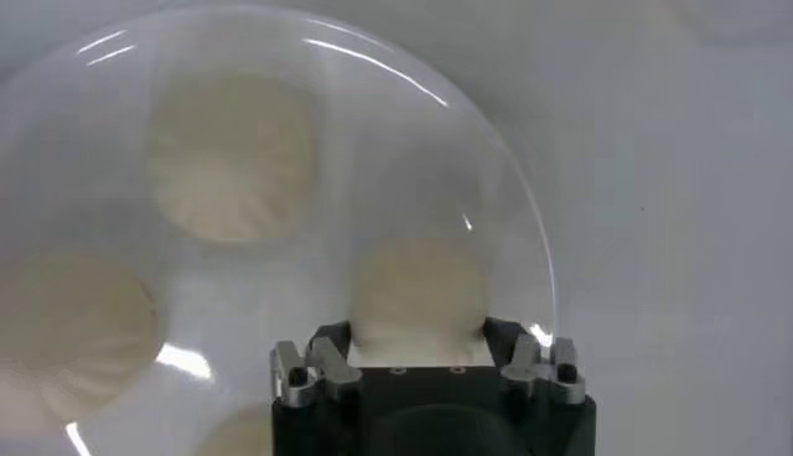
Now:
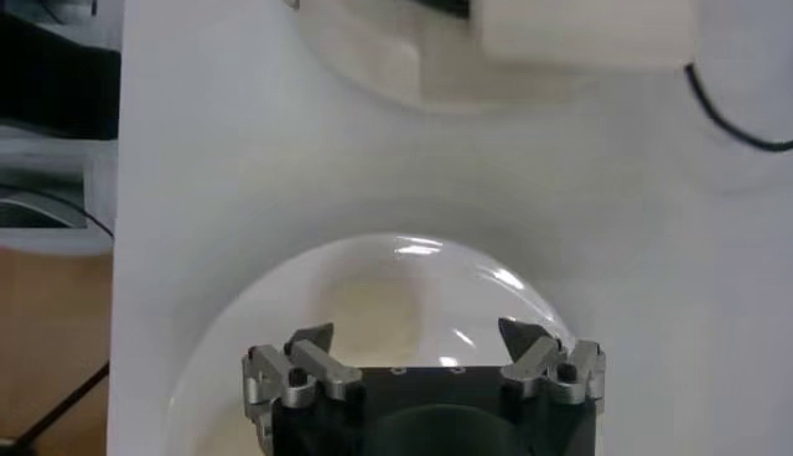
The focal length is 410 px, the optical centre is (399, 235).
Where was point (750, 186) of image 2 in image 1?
[752, 27]
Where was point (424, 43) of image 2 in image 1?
out of view
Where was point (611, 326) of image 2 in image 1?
[577, 188]
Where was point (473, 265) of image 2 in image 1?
[397, 72]
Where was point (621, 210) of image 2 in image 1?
[597, 38]
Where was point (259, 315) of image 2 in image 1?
[59, 116]
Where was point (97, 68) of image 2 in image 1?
out of view
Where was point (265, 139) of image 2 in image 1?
out of view
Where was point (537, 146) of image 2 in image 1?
out of view
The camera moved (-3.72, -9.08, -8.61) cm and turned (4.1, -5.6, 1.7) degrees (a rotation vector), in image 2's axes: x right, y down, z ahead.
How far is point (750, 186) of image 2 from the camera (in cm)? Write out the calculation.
In image 1: (752, 27)
Lens distortion: small
Without the rotation = (752, 27) rotated by (-4.1, 5.6, -1.7) degrees = (807, 34)
Shift in y = 34 − 186 = -152 px
Pixels from centre = 34 − 235 = -201 px
Depth = (focal length × move down − pixels from centre × move ahead) ÷ shift = (410 × (-9.08) − (-201) × (-8.61)) ÷ (-152) = (-3722.8 − 1730.61) ÷ (-152) = -5453.41 ÷ (-152) = 35.9 cm
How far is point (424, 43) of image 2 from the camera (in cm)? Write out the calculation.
In image 1: out of view, so can't triangulate
Depth ≈ 30.7 cm
